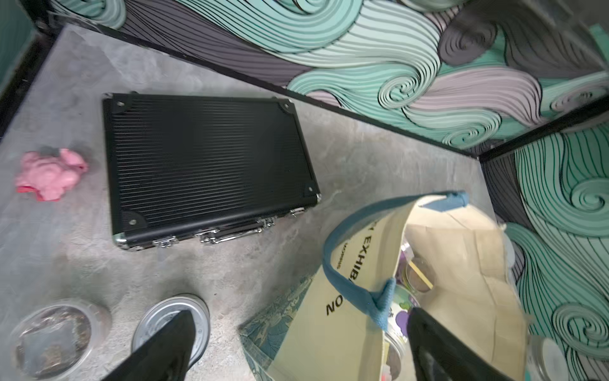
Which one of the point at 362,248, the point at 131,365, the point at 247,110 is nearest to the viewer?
the point at 131,365

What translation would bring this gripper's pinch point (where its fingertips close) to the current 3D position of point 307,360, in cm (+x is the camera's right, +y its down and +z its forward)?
(0.6, 10.5, 11.8)

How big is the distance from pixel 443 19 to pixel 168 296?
2.111 ft

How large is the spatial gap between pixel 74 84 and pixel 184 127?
19.8cm

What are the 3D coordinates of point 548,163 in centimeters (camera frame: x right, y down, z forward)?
(73.4, -8.5, 62.9)

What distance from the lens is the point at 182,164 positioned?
30.3 cm

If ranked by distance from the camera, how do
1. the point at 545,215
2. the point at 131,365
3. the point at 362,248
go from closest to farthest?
the point at 131,365
the point at 362,248
the point at 545,215

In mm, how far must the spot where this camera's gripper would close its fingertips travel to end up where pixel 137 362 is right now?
59

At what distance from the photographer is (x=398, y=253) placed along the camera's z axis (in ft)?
0.62

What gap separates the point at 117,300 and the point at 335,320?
28.3cm

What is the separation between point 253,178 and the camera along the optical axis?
0.34 metres

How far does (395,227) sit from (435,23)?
42.1 cm

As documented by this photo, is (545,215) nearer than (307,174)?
No

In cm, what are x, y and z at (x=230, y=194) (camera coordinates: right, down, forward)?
(-10.4, 0.1, 31.8)

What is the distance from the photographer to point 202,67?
0.45 metres

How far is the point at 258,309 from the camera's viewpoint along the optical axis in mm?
341

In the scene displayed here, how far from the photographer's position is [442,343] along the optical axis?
2.85 inches

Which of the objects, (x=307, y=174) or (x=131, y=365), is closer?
(x=131, y=365)

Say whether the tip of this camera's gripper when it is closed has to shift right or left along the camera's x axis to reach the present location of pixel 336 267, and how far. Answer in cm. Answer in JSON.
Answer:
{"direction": "right", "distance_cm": 4.4}

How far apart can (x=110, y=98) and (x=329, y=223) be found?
15.61 inches

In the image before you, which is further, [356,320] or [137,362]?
[356,320]

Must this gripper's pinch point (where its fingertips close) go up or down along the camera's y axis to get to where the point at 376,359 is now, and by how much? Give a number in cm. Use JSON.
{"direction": "down", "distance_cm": 6.5}

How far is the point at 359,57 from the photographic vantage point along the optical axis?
47.0 centimetres

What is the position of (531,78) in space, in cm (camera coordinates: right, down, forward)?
(54.8, -25.7, 50.5)

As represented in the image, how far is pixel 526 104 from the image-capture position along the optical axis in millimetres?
573

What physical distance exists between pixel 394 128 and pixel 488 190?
17.62 inches

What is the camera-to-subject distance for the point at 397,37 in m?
0.43
